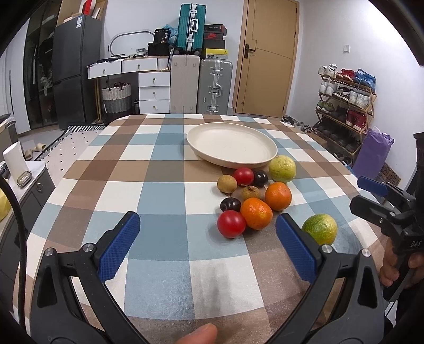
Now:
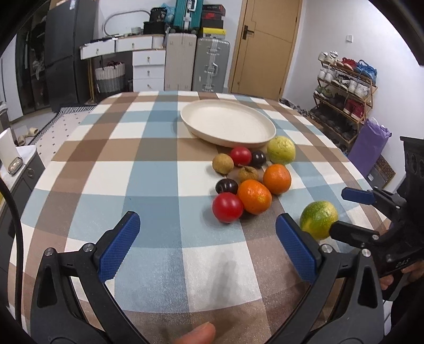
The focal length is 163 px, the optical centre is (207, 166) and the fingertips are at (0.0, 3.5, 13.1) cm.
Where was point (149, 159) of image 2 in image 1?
[157, 180]
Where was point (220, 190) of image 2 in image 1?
[224, 208]
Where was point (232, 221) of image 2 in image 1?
[236, 236]
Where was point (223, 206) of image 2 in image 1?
[227, 222]
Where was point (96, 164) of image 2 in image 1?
[107, 184]
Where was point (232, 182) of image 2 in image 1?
[235, 201]
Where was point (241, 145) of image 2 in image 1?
[244, 166]
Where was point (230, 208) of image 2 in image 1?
[233, 224]
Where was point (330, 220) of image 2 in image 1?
[328, 231]
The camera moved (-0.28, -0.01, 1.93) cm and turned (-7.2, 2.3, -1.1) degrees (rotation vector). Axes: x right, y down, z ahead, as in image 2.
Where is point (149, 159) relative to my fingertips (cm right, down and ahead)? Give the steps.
Match in image 1: (157, 180)
Lens distortion: small
Without the rotation = (157, 180) rotated by (7.2, -2.3, 1.1) degrees = (150, 158)
Disparity in x = 150 - 149 = 1 px, too small to triangulate
Estimated depth ~ 27.2 cm
Right of the camera ~ -10.2 cm
Down from the camera ~ -1.3 cm
Offset = (right, down, depth) - fingertips = (-10.2, -1.3, 27.2) - (0.0, 3.5, 13.1) = (-10.2, -4.8, 14.1) cm
If I closed now, would that point be between the fingertips? no
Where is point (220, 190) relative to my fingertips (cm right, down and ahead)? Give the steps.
Match in image 1: (224, 208)
Lens distortion: small
Without the rotation = (224, 208) rotated by (7.2, -2.3, 1.1) degrees = (216, 187)
Disparity in x = 216 - 220 = -4 px, too small to triangulate
Estimated depth ~ 22.5 cm
Right of the camera = (x - centre x) * depth / focal length = (220 - 207) * 22.5 / 163 = 1.8 cm
Down from the camera = (y - centre y) * depth / focal length = (190 - 166) * 22.5 / 163 = 3.3 cm
Offset = (right, down, depth) - fingertips = (1.8, 3.3, 22.5) - (0.0, 3.5, 13.1) = (1.8, -0.2, 9.4) cm
If I closed now, would that point be between the fingertips? no
